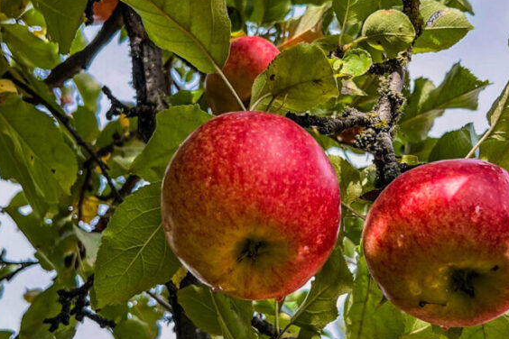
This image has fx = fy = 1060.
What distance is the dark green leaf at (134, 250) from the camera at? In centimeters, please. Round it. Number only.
52

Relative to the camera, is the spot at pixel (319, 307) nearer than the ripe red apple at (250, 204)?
no

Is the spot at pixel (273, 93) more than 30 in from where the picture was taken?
no

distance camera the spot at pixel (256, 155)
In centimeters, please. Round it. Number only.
46

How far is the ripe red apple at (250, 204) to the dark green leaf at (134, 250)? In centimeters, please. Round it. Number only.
9

